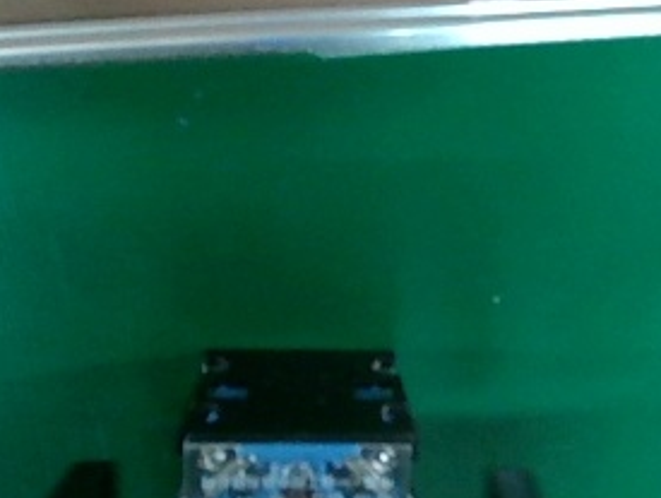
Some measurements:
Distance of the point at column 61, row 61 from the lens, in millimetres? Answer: 132
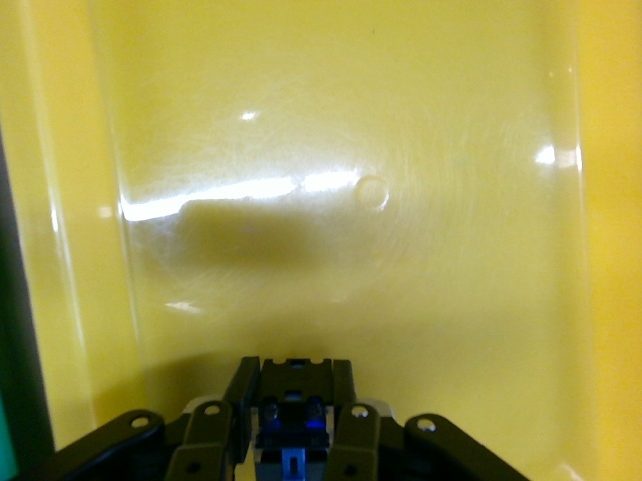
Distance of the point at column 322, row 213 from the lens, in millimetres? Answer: 177
